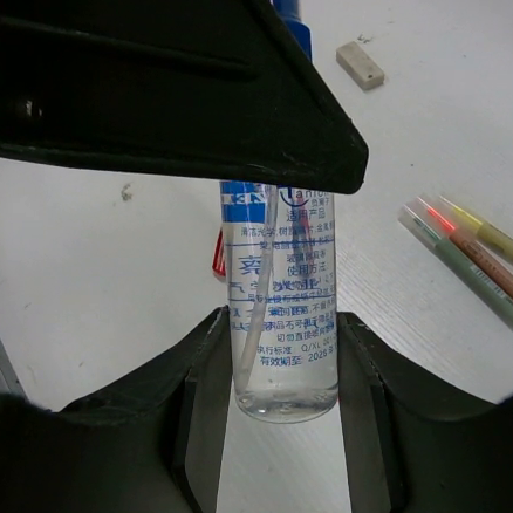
How much more forward travel do the fingers need to be level with the pale eraser at x=358, y=65 in mm? Roughly is fine. Digits only.
324
Is the pale eraser at x=358, y=65 left or right of the gripper, and by how much in mm? Roughly is fine.
right by 67
